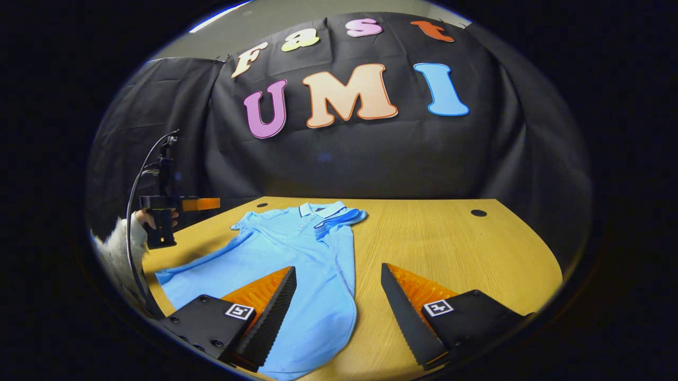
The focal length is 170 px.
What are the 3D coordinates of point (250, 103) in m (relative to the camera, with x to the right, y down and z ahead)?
(-0.460, -0.537, 0.667)

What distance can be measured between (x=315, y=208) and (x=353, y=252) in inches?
13.20

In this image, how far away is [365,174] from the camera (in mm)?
644

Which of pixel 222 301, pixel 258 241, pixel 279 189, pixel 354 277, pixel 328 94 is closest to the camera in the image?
pixel 222 301

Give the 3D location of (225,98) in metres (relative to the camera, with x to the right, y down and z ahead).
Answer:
(-0.700, -0.679, 0.693)

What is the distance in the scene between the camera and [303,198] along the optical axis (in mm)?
780

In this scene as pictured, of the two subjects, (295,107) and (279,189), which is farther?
(279,189)

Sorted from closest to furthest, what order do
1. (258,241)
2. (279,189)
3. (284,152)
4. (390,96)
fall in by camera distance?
(258,241)
(390,96)
(284,152)
(279,189)

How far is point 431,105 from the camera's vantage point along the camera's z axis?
455mm

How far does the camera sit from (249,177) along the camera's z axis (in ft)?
2.75

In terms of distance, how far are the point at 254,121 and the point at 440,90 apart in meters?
0.84

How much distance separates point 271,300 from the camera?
80 mm

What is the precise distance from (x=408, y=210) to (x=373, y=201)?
0.17 meters

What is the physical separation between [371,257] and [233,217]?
579mm

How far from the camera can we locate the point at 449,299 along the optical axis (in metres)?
0.06

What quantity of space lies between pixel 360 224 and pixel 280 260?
0.23 metres

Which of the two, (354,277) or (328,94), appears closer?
(354,277)

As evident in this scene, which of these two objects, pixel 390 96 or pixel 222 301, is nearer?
pixel 222 301

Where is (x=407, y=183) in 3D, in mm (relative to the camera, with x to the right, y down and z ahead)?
(253, -48, 599)

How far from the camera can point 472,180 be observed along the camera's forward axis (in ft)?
1.62

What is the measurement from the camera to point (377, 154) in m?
0.60

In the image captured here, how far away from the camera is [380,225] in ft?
1.38

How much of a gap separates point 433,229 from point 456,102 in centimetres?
52.2
